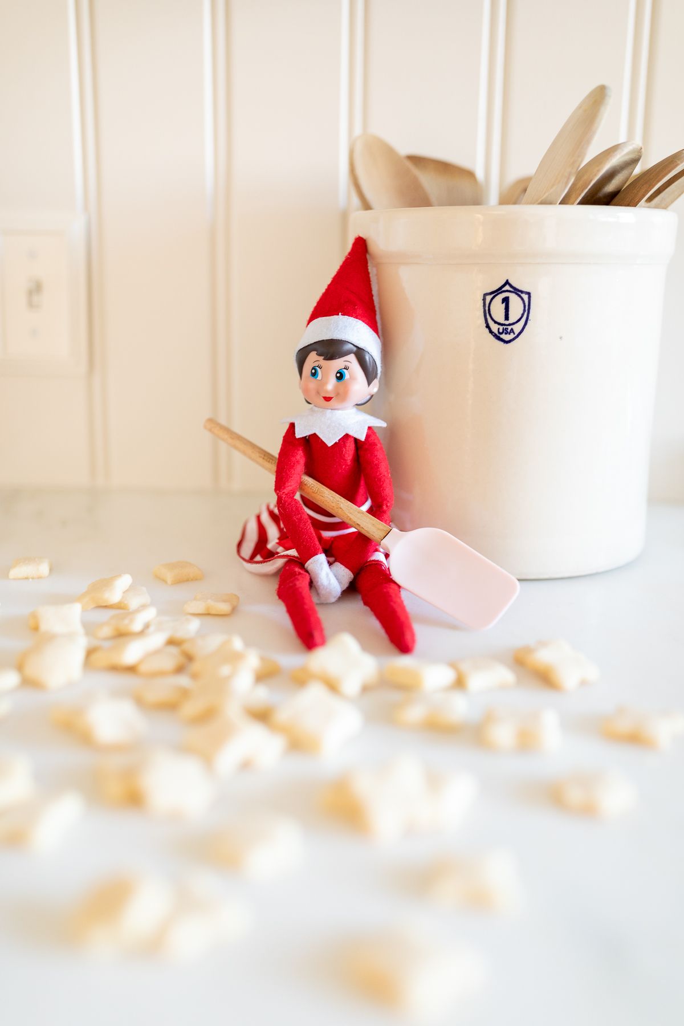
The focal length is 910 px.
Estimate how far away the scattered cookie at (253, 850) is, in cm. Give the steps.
Edges: (204, 846), (302, 846)
Physical span ≈ 4.1 cm
Span in the image = 302 - 204 = 98 px
Distance from the camera = focal length * physical span / span in the image = 910 * 4.1 / 98 = 38.1 cm
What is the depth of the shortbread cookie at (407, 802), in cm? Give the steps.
Edges: (323, 812), (474, 782)
Physical span ≈ 7.0 cm
Span in the image = sqrt((474 - 323)^2 + (812 - 782)^2) = 154 px
Distance from the camera = focal length * physical span / span in the image = 910 * 7.0 / 154 = 41.4 cm
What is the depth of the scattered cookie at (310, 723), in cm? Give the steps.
Edges: (288, 697), (339, 748)
Physical span ≈ 3.7 cm
Span in the image = sqrt((339 - 288)^2 + (748 - 697)^2) = 72 px
Distance from the camera = focal length * physical span / span in the image = 910 * 3.7 / 72 = 46.8 cm
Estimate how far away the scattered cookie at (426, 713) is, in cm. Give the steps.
Edges: (394, 710), (467, 710)
Physical span ≈ 4.0 cm
Span in the image = 467 - 394 = 73 px
Distance from the camera = focal length * physical span / span in the image = 910 * 4.0 / 73 = 49.9 cm
